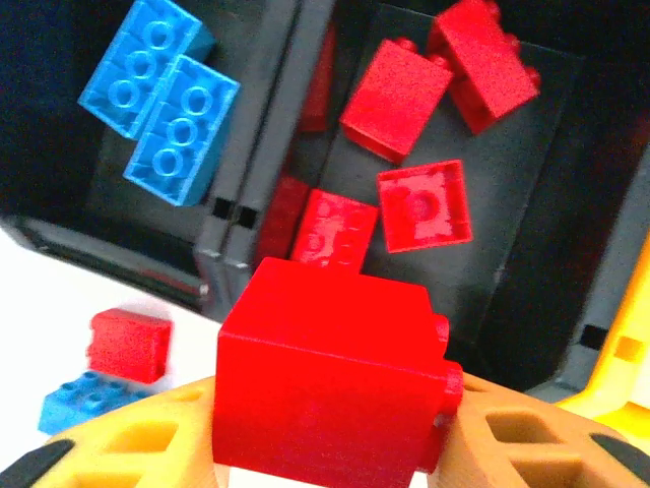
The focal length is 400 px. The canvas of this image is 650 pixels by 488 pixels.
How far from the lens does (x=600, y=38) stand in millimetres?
165

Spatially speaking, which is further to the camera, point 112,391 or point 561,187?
point 112,391

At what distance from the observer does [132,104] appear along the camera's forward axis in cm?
18.8

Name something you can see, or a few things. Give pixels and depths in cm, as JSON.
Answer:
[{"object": "red brick", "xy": [325, 377], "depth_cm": 6.7}]

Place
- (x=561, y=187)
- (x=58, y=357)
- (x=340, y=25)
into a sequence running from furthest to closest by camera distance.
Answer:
1. (x=58, y=357)
2. (x=561, y=187)
3. (x=340, y=25)

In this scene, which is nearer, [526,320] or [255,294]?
[255,294]

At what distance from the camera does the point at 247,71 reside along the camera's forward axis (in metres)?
0.127

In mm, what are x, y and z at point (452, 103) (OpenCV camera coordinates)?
(63, -68, 191)

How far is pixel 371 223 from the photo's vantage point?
0.592 feet

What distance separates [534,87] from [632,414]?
135 millimetres

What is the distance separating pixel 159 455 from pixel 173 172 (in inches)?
6.38

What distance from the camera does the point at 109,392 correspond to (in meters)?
0.214

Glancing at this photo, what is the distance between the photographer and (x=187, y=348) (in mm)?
222

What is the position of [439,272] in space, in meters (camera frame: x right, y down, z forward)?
(0.059, 0.014, 0.197)

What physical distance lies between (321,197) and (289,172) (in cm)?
4.4

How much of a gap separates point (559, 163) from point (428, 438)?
14.8cm

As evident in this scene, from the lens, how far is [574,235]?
138 millimetres

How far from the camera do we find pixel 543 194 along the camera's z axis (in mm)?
174
